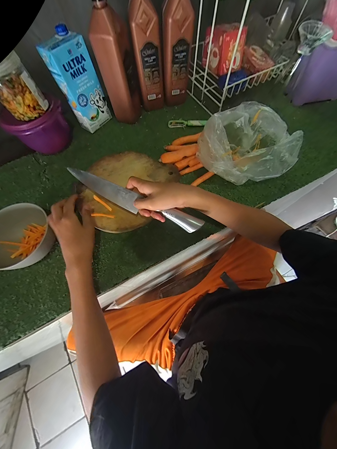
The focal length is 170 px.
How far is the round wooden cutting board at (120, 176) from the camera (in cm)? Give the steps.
Edges: (88, 171), (178, 171)
Actual size ≈ 23.9 cm
Apparent size = 178 - 88 = 90 px
Depth = focal length * actual size / apparent size = 170 * 23.9 / 90 = 45.1 cm
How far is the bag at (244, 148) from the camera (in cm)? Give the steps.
Edges: (197, 141), (302, 141)
Actual size ≈ 26.5 cm
Apparent size = 302 - 197 = 105 px
Depth = focal length * actual size / apparent size = 170 * 26.5 / 105 = 42.9 cm
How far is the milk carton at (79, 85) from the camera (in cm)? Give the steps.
Edges: (55, 25), (110, 119)
Actual size ≈ 30.0 cm
Apparent size = sqrt((110 - 55)^2 + (119 - 25)^2) = 109 px
Depth = focal length * actual size / apparent size = 170 * 30.0 / 109 = 46.8 cm
